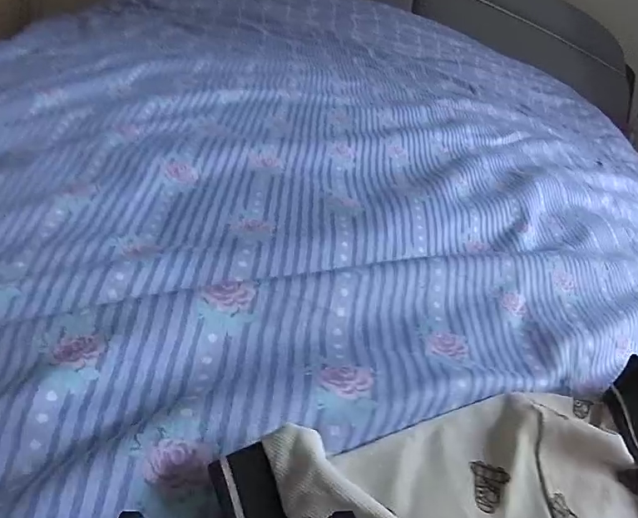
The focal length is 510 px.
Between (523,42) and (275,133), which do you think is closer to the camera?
(275,133)

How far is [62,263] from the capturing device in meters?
0.214

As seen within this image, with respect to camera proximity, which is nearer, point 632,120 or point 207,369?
point 207,369

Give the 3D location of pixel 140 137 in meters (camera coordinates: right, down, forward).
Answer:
(-0.121, -0.091, 0.343)

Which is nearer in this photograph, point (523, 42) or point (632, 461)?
point (632, 461)

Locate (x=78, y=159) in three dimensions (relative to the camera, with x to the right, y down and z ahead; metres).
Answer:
(-0.148, -0.071, 0.299)

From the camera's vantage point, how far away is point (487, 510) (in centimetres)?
16.9

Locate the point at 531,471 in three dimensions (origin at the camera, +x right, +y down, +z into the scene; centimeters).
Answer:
(9.0, 8.0, 18.4)

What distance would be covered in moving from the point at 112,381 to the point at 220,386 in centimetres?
3.9

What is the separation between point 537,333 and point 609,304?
10.7 cm

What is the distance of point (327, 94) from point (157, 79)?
0.177 meters

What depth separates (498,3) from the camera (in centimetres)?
155.5

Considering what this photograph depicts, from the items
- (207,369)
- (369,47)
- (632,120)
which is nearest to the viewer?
(207,369)

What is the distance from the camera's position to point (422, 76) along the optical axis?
886 mm

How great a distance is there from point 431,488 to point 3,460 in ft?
0.492

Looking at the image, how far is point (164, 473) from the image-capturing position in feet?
0.470

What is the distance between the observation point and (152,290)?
0.211m

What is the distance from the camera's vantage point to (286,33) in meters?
0.965

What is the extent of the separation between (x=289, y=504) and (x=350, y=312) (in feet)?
0.357

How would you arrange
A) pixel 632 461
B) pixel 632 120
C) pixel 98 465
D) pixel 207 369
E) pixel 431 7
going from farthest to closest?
pixel 632 120
pixel 431 7
pixel 632 461
pixel 207 369
pixel 98 465

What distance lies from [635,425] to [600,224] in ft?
1.079

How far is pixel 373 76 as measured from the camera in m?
0.733

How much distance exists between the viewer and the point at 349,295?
237mm
